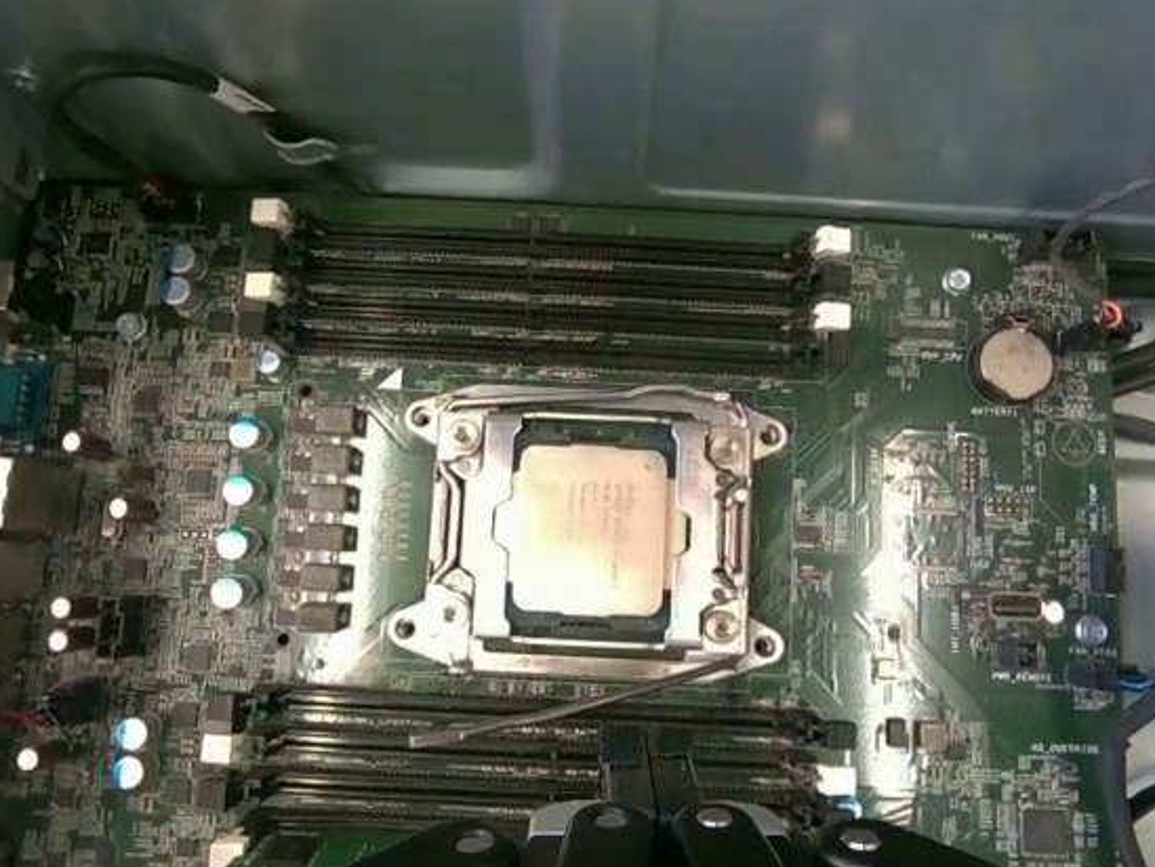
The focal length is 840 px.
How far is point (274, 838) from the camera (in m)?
0.199
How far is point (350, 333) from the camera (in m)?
0.225
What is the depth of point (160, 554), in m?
0.219
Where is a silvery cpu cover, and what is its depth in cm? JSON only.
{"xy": [476, 539], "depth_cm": 21.5}
